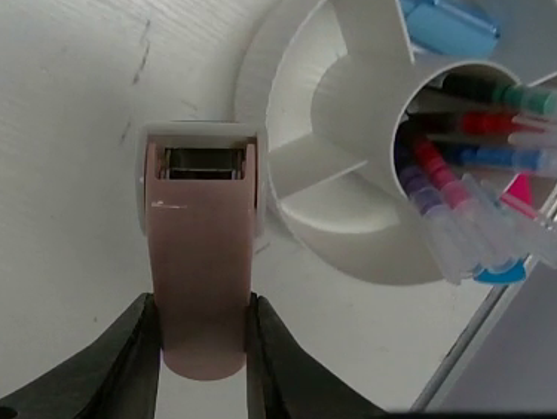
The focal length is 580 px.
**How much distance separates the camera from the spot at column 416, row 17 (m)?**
0.292 meters

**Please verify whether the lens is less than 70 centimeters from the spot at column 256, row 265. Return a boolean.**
true

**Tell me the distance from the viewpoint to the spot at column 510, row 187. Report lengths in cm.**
25.0 centimeters

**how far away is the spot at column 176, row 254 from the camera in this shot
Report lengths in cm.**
12.2 centimeters

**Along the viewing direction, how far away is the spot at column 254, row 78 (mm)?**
266 millimeters

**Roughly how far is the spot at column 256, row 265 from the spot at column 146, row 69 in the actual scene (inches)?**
5.2 inches

